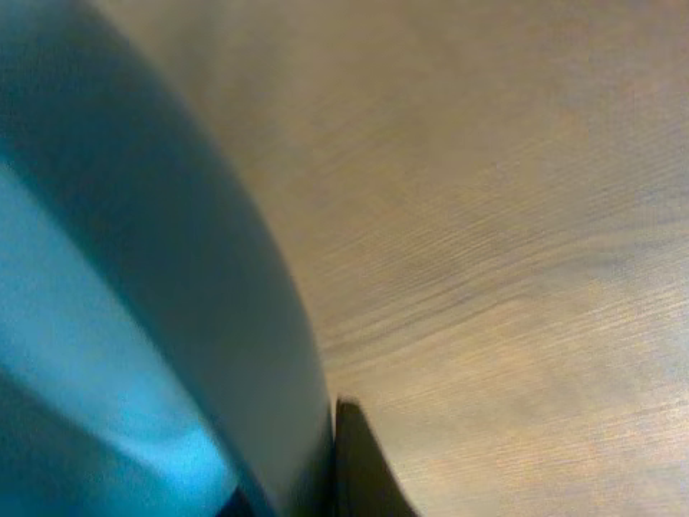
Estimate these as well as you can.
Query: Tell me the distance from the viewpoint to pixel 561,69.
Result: The camera is 9.1 inches from pixel 561,69.
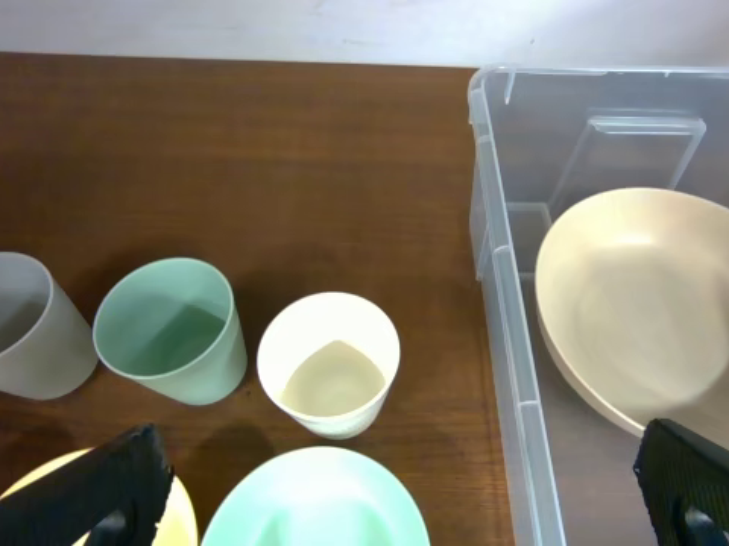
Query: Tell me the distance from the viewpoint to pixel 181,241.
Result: The camera is 16.8 inches from pixel 181,241.
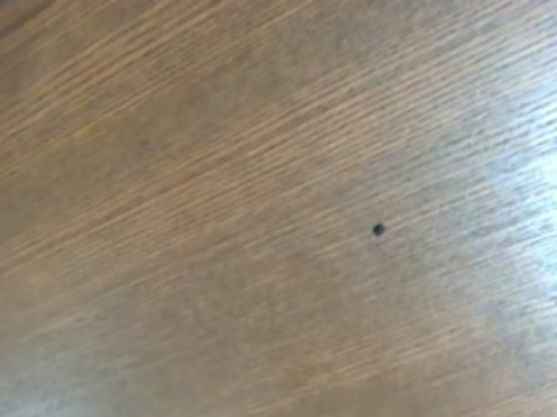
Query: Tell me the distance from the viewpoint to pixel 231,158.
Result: The camera is 8.8 inches from pixel 231,158.
